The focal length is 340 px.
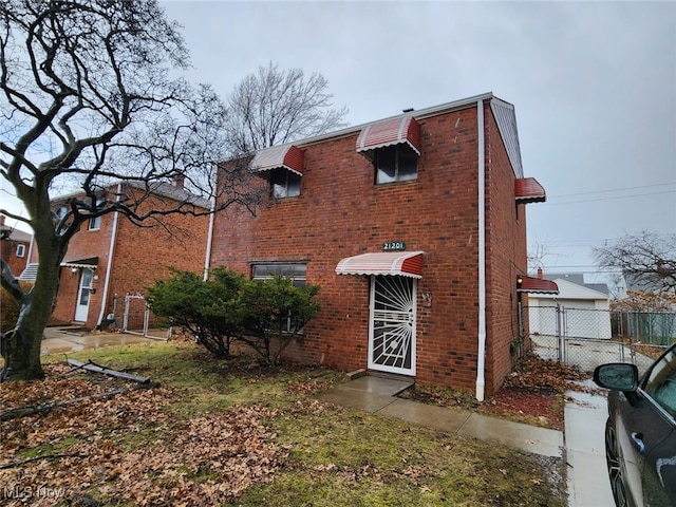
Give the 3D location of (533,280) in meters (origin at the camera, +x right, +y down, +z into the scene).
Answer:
(6.30, 0.87, 10.92)

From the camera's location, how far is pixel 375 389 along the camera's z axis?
280 inches

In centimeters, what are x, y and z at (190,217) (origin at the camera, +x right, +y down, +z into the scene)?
(-840, -208, 1936)

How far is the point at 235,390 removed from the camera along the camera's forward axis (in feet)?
22.4

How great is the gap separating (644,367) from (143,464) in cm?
1522

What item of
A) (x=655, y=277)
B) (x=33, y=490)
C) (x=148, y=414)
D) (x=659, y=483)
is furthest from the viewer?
(x=655, y=277)

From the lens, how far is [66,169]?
7.11m

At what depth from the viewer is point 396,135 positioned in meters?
7.64

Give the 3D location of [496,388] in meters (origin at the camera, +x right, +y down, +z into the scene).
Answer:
(3.34, 2.83, 7.13)

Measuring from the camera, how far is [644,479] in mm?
1664

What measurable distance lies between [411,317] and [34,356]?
318 inches

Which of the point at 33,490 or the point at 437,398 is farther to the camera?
the point at 437,398

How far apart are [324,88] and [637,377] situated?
78.1ft

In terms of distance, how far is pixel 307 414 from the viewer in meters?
5.55

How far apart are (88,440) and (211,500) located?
236cm

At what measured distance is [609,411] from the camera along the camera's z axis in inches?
116

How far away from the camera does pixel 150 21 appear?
732 centimetres

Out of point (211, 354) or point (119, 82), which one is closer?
point (119, 82)

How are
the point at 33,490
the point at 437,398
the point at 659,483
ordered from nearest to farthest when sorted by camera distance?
the point at 659,483 < the point at 33,490 < the point at 437,398

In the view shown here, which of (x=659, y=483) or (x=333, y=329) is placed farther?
(x=333, y=329)

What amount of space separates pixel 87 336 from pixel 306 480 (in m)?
14.4

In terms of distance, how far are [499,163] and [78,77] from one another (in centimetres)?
984

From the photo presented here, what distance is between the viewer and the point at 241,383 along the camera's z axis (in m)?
7.30
